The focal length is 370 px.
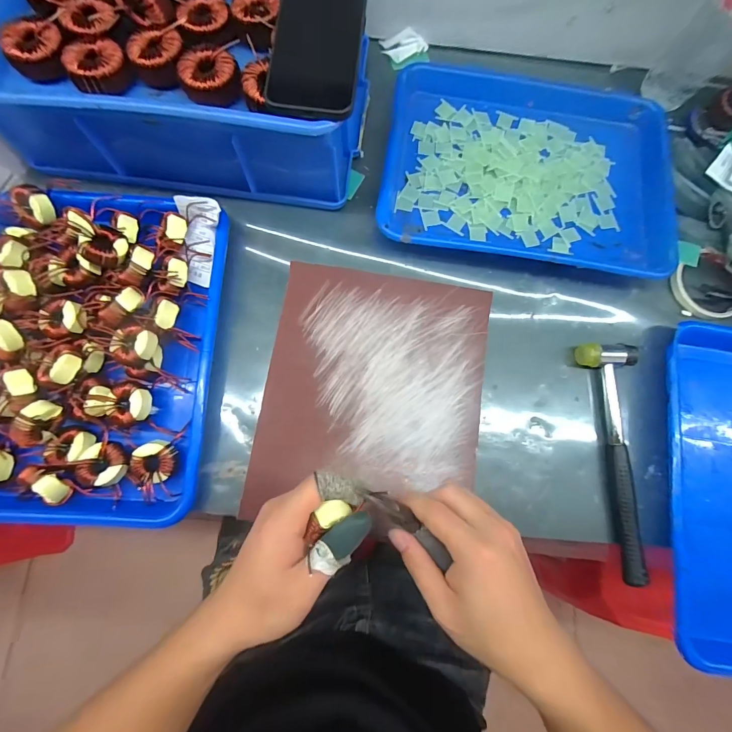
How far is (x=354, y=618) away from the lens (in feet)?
1.41

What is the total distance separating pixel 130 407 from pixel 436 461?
302 millimetres

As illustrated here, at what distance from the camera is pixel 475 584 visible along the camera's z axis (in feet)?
0.80

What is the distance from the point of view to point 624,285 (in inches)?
17.05

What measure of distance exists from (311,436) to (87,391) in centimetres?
21.8

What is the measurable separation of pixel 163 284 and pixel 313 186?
0.628ft

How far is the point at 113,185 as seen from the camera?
1.393ft

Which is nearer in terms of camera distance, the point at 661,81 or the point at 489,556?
the point at 489,556

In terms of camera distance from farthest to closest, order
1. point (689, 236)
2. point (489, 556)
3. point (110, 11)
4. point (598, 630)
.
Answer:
point (598, 630), point (689, 236), point (110, 11), point (489, 556)

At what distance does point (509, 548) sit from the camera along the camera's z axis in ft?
0.85

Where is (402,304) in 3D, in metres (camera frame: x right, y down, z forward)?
(0.041, -0.069, 0.414)

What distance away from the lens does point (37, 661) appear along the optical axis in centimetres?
97.6

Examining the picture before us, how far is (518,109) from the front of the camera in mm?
469

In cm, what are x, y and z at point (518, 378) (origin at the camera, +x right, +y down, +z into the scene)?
(16.6, 1.4, 40.3)

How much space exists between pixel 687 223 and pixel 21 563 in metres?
1.54

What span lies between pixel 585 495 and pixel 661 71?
52.4cm

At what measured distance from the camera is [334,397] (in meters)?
0.39

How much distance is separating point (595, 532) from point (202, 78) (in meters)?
0.56

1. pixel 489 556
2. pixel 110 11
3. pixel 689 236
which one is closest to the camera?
pixel 489 556

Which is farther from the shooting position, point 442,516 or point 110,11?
point 110,11

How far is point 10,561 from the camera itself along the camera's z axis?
944mm

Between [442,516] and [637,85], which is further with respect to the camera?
[637,85]

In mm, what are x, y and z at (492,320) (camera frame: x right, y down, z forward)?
(141, -51, 413)
